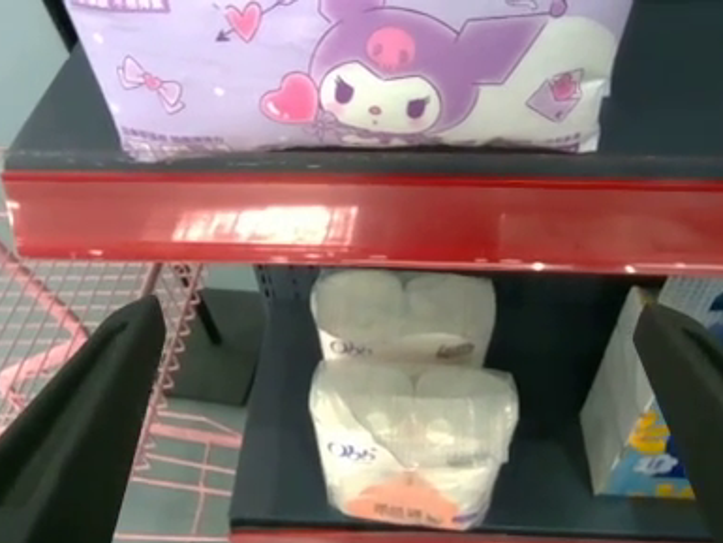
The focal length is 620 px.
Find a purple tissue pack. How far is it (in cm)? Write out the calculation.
Position in the image: (231, 76)
Opposite edges: (98, 80), (609, 80)
Apparent size = 609 − 98 = 511 px
True size ≈ 18.8 cm
Depth = focal length × true size ÷ apparent size = 620 × 18.8 ÷ 511 = 22.8 cm
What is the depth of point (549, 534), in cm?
58.6
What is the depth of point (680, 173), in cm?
24.7
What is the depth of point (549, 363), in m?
0.681
